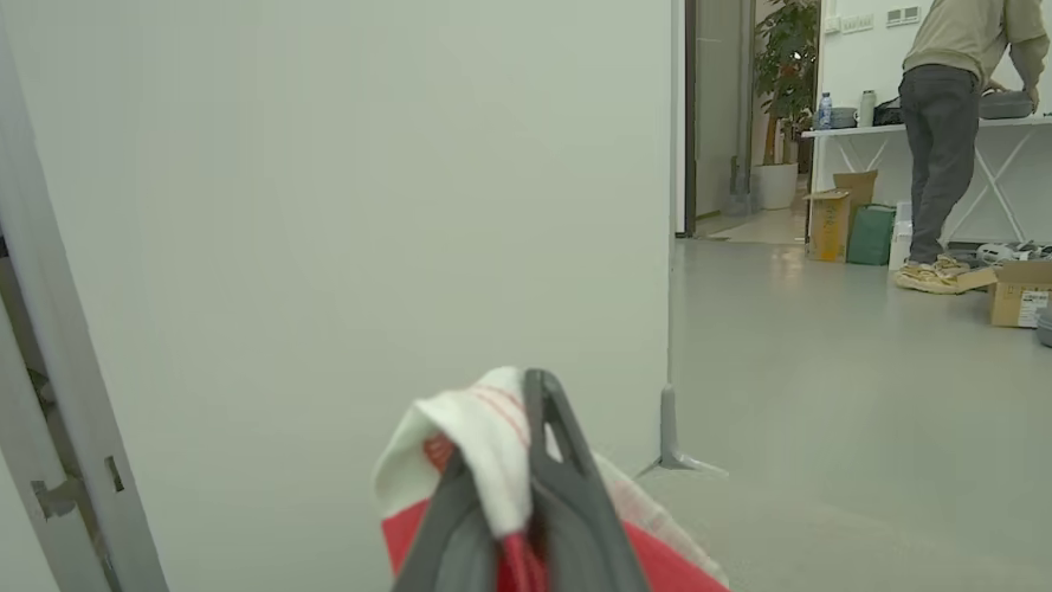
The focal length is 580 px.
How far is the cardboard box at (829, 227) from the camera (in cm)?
314.0
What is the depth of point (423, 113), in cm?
67.0
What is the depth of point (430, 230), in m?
0.71
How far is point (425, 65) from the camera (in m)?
0.66
